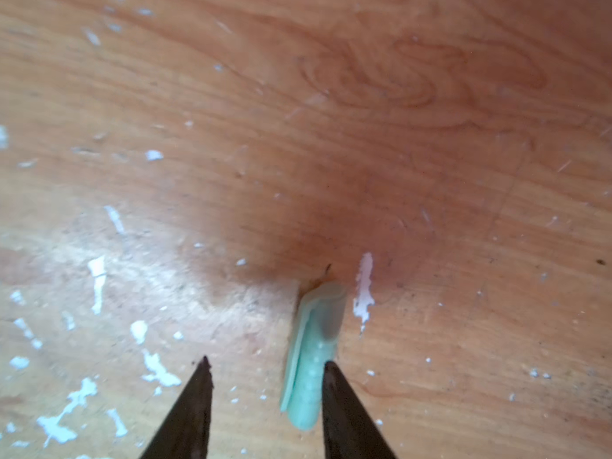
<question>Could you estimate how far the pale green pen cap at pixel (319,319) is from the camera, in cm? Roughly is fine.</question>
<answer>11 cm</answer>
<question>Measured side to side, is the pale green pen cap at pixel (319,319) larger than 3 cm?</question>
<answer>no</answer>
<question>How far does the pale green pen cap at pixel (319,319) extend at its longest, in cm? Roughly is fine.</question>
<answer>6 cm</answer>
